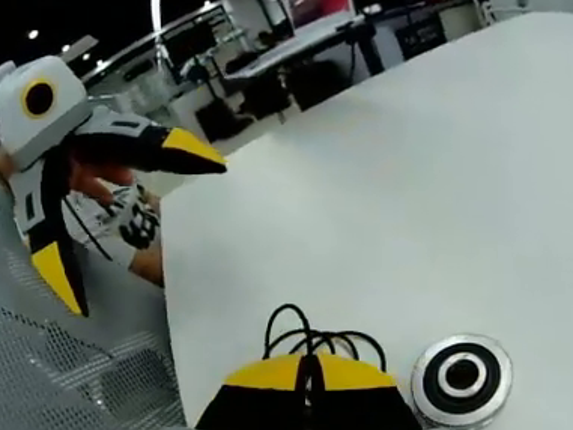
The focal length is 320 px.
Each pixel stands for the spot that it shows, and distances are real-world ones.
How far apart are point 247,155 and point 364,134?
0.178 metres

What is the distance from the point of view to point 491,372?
0.094 m

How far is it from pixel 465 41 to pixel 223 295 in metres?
0.663

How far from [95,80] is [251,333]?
4747 millimetres

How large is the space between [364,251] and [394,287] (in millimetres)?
39

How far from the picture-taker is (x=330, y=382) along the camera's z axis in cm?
8.5

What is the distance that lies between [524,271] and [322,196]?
0.595 feet

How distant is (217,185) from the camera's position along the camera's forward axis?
408 millimetres

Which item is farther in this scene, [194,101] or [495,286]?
[194,101]

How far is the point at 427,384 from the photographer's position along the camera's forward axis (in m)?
0.104

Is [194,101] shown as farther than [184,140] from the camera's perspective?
Yes

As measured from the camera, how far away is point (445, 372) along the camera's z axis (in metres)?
0.104

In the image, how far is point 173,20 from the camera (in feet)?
12.338

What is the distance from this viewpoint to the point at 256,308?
8.17 inches

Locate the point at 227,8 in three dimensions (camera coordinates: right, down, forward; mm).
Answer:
(-885, -2894, 3760)

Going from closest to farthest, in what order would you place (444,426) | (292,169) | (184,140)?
(444,426) < (184,140) < (292,169)

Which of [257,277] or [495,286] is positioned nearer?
[495,286]

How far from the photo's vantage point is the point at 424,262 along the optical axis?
176 mm

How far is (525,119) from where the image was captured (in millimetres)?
231

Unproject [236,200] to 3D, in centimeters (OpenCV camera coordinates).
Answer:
(-5.5, -1.5, 34.6)

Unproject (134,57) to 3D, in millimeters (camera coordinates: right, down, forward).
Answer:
(-2142, -2115, 3648)

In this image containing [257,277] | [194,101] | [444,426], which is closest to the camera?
[444,426]

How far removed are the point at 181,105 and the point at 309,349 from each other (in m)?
3.237
